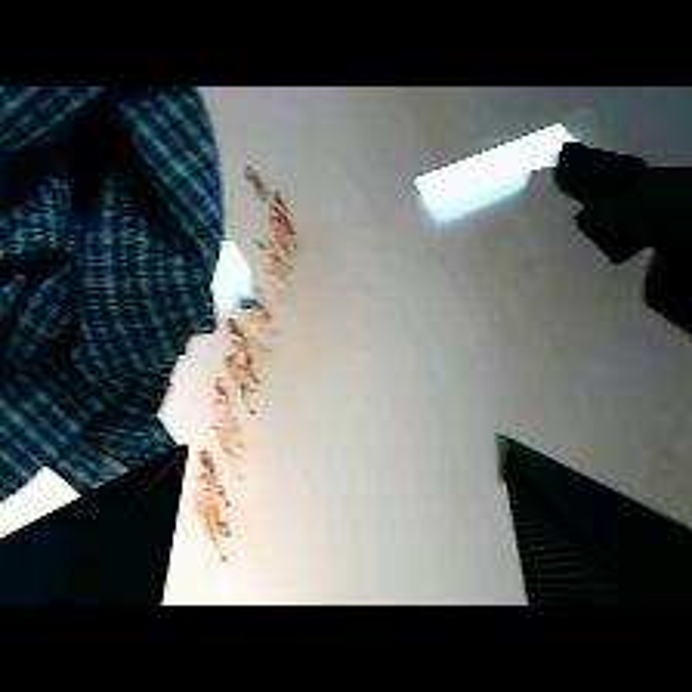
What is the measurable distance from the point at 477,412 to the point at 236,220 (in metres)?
0.244

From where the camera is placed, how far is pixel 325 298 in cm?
57.9

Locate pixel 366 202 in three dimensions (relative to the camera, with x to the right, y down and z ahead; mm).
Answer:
(36, -131, 625)

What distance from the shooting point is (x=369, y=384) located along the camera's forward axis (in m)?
0.568

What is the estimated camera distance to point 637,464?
0.643 m

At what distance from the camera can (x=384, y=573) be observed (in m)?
0.520

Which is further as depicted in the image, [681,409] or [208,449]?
[681,409]

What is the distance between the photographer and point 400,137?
2.181 ft

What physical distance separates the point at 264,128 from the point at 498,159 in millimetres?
237

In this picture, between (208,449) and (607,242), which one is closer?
(208,449)

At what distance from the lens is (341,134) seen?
638 mm

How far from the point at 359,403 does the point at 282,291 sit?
10.3cm

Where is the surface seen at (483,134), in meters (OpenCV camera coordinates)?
(0.153, -0.214, 0.708)

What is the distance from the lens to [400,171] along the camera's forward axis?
25.66 inches

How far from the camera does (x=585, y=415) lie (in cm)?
64.1

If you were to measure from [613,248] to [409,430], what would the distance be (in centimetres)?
29.0

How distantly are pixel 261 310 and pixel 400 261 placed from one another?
0.136 meters

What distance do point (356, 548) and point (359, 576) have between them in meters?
0.019

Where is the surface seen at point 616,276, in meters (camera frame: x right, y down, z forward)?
(0.283, -0.079, 0.716)

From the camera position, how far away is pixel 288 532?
0.503 meters
